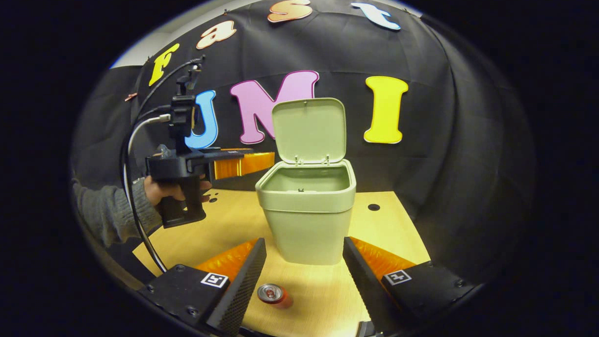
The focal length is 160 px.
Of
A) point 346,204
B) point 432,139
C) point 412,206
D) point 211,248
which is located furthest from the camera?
point 412,206

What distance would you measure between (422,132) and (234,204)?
0.918m

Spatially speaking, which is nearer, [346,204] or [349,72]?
[346,204]

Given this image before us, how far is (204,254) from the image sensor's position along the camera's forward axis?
15.05 inches

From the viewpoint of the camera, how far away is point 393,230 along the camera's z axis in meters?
0.427

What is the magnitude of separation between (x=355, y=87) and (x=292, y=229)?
532 millimetres

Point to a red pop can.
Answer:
(274, 294)

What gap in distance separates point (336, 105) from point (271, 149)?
1.164ft

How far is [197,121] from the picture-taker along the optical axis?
0.595 meters

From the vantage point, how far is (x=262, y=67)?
46.5 cm

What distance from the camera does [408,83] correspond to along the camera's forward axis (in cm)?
38.8

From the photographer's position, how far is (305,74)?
0.461 m

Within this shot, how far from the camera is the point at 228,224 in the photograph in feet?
1.821

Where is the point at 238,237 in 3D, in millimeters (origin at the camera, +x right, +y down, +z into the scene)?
(-221, 275, 483)

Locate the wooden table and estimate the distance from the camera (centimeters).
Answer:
(395,238), 38.9 centimeters

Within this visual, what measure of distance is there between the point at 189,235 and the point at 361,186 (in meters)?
0.799

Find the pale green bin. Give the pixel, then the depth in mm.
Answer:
(306,228), 292 mm

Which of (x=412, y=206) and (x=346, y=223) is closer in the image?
(x=346, y=223)

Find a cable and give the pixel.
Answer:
[127, 185]

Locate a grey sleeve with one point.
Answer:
(105, 214)

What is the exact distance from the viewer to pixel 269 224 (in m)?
0.321

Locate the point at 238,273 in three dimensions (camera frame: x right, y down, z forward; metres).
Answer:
(-0.040, 0.077, 0.075)
